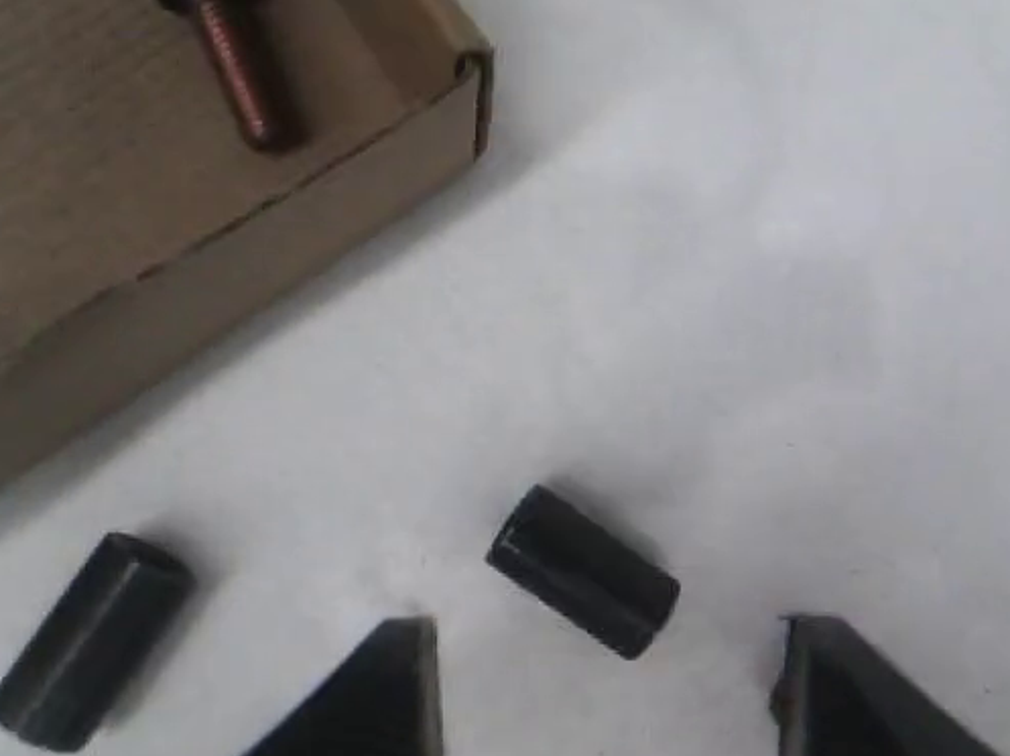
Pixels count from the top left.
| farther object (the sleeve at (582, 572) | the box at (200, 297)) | The sleeve |
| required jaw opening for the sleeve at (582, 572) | 2 centimetres |
